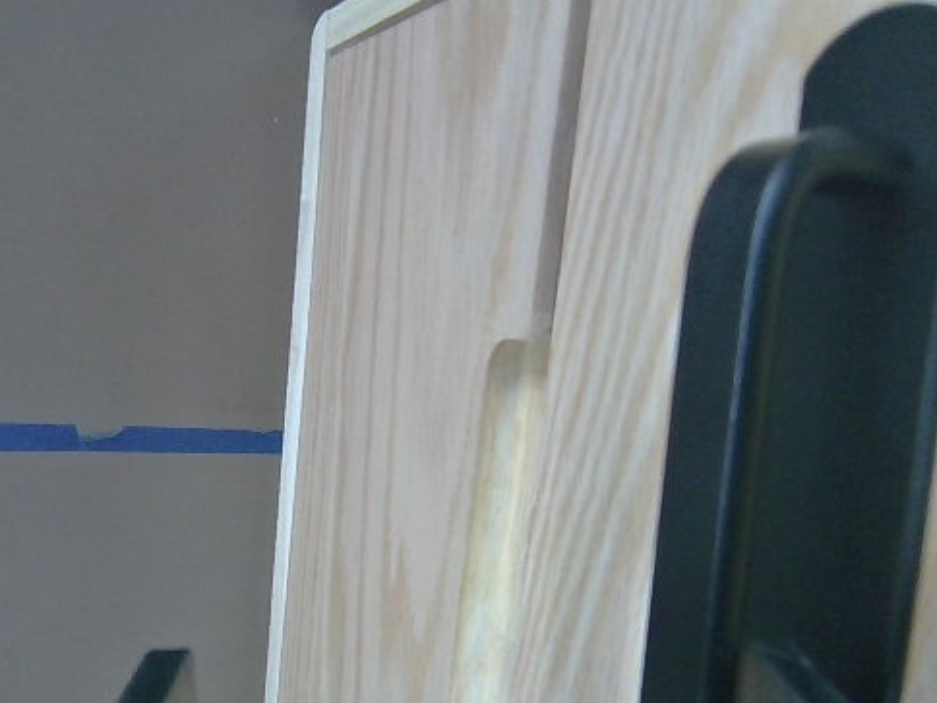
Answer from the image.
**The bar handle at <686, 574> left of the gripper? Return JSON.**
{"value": false}

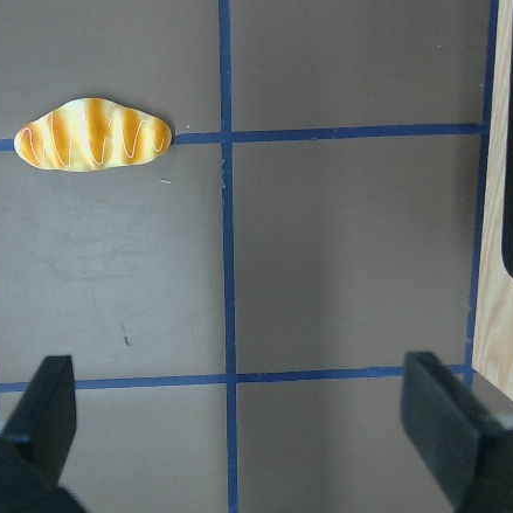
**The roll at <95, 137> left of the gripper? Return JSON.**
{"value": true}

